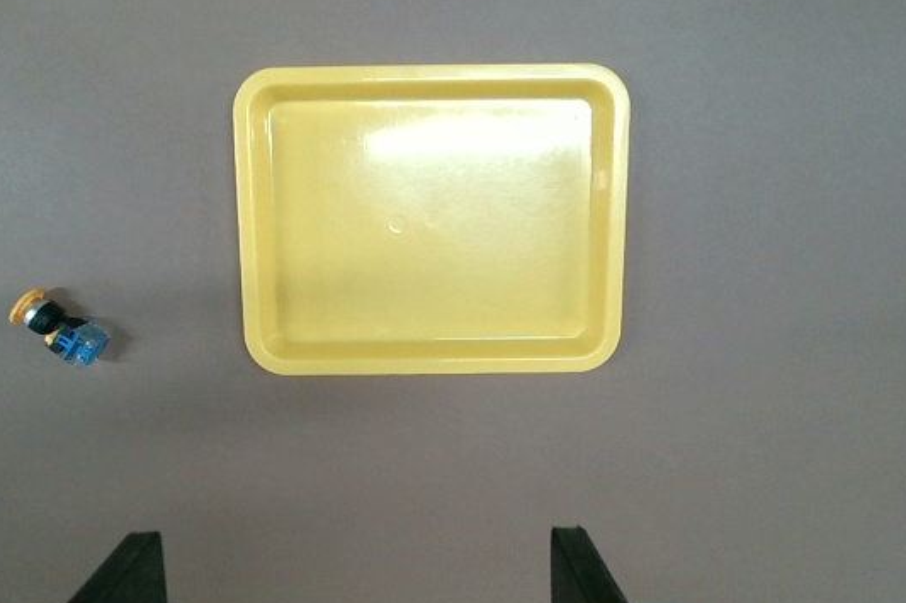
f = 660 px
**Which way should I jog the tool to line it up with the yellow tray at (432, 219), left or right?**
Right.

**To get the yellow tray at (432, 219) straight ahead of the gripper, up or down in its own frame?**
Up.

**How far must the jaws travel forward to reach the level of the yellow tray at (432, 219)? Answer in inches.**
~17 inches.

